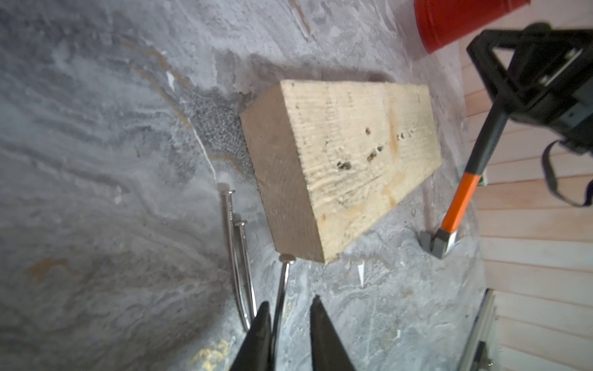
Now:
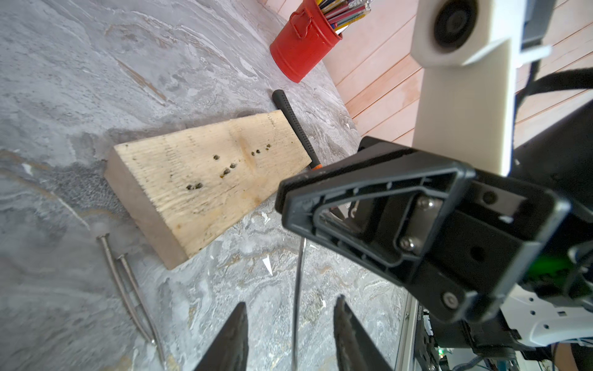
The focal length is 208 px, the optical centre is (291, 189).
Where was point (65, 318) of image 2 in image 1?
[179, 280]
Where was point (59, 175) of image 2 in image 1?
[198, 99]
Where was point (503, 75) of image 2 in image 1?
moved
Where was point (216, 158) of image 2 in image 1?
[367, 132]
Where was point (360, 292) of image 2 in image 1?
[430, 331]
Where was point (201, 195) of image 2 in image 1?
[348, 179]
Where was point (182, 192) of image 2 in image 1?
[333, 170]
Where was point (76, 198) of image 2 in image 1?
[209, 133]
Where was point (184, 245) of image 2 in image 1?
[325, 245]
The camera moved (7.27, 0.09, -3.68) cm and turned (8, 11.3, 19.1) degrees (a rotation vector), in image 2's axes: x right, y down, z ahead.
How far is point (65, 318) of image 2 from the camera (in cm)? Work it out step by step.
Match in image 1: (179, 280)
Lens distortion: small, but non-square pixels can throw off triangulation
Estimated depth ~ 11.1 cm
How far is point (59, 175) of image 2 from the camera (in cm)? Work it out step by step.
Match in image 1: (198, 99)
Lens distortion: small
With the camera's turn undone = (198, 99) rotated by (-8, -11.3, -19.1) degrees = (126, 167)
Shift in x = 126 - 59 = 67 px
Pixels from centre = 126 - 291 = -165 px
Depth = (focal length * move right - pixels from centre * move ahead) / shift = (208 * 7.27 - (-165) * (-3.68)) / 67 = (1512.16 - 607.2) / 67 = 904.96 / 67 = 13.5 cm
